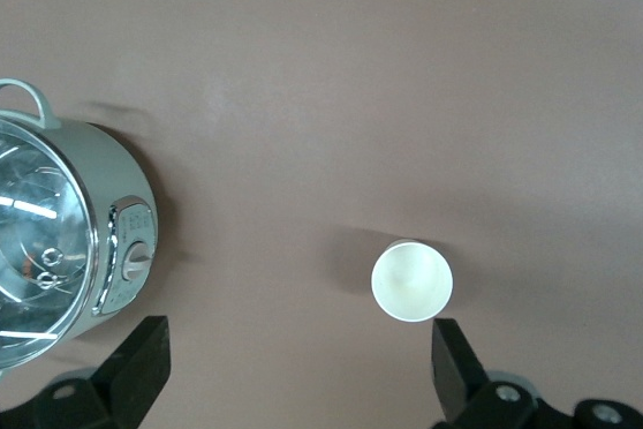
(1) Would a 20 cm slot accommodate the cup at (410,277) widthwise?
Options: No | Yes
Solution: Yes
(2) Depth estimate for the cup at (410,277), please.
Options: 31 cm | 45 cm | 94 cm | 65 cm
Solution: 45 cm
